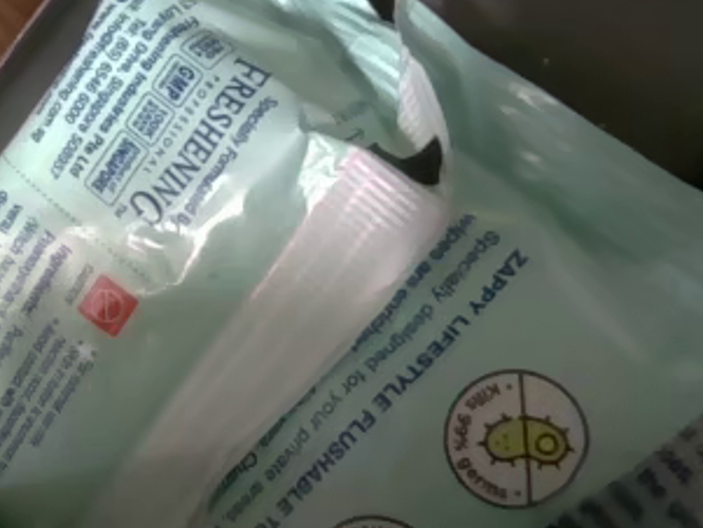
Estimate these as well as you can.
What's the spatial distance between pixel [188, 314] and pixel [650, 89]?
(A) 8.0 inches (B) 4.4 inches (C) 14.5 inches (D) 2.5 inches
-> D
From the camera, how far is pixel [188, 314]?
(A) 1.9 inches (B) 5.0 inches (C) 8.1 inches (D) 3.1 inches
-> D
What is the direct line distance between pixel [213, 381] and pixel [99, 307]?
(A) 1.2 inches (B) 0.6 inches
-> B
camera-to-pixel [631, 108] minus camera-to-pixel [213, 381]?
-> 0.8 inches.
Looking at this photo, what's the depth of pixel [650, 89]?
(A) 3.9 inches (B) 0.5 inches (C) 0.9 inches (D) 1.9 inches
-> A
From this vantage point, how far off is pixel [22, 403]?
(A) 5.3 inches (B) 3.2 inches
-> B
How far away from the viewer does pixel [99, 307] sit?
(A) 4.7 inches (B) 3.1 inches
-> B
